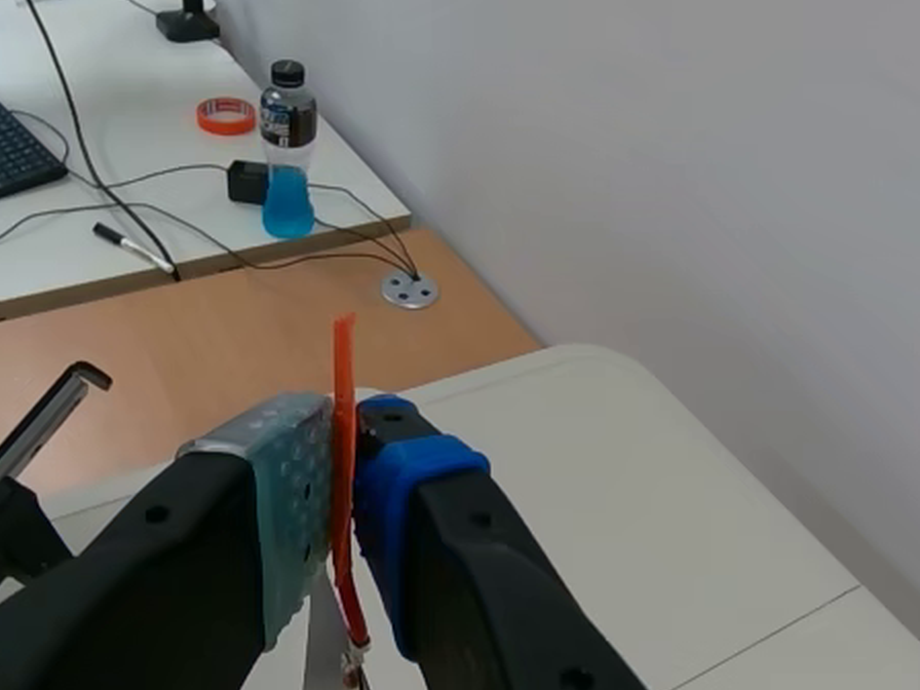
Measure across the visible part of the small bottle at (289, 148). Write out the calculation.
True size ≈ 22.1 cm
Endpoints: (289, 60), (289, 237)
Size in pixels = 237 - 60 = 177 px
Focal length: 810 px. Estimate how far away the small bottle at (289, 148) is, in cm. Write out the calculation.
Distance from the camera = focal length × true size / size in pixels = 810 × 22.1 / 177 = 101.1 cm
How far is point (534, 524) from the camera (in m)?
0.526
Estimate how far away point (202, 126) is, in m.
1.227
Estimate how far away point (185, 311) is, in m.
0.949
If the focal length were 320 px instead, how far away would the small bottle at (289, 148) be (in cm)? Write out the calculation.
Distance from the camera = focal length × true size / size in pixels = 320 × 22.1 / 177 = 40.0 cm
